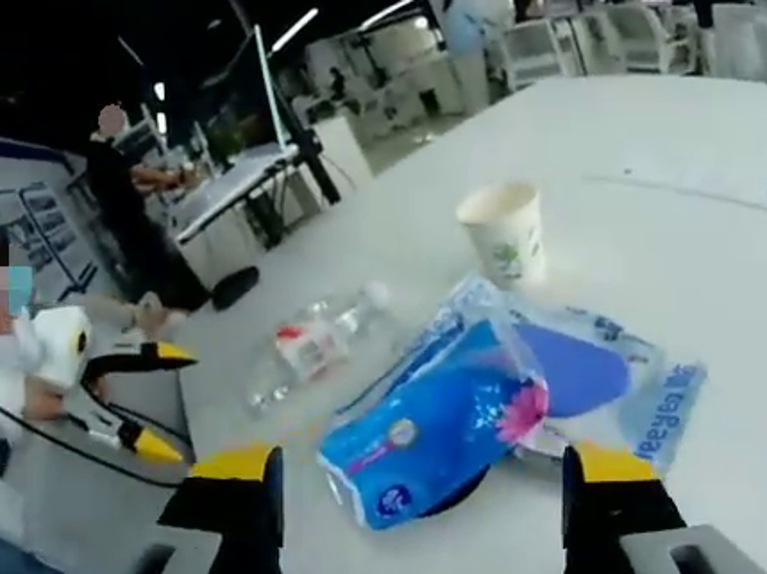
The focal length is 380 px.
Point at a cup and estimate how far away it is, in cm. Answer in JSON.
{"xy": [506, 233], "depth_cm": 30.6}
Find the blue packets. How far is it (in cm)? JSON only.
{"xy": [438, 417], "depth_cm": 21.8}
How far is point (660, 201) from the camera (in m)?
0.356
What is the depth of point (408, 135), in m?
4.324
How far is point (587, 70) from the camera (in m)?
3.037
